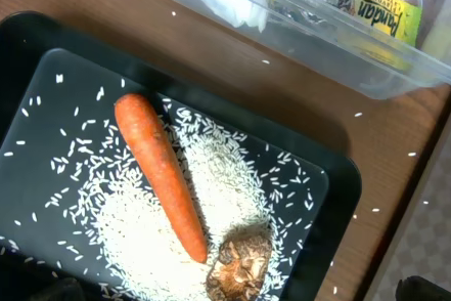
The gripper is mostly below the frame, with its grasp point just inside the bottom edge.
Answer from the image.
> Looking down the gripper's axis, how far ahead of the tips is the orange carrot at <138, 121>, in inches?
6.1
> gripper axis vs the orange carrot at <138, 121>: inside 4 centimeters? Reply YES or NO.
NO
